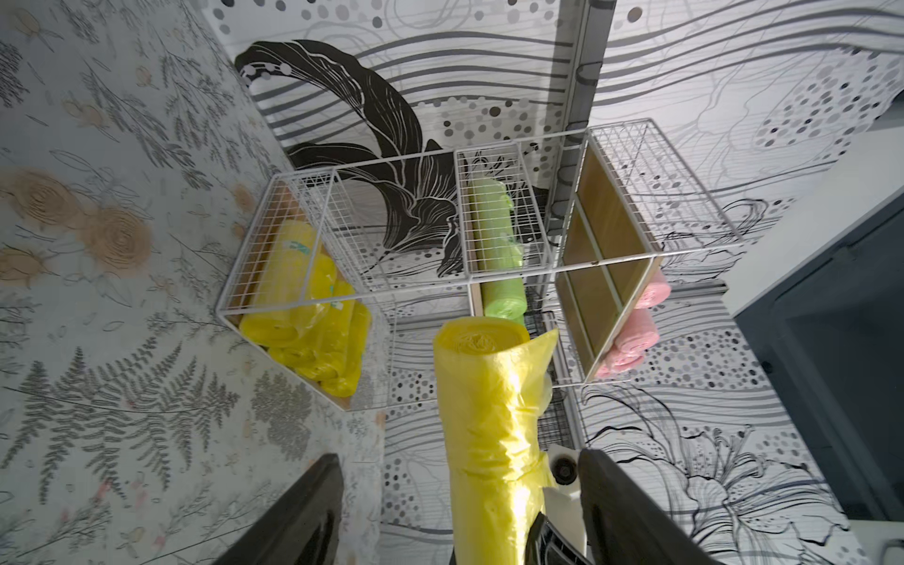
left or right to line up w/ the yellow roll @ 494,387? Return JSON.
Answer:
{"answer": "right"}
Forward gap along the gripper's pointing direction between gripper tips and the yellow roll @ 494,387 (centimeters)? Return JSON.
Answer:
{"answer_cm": 4.1}
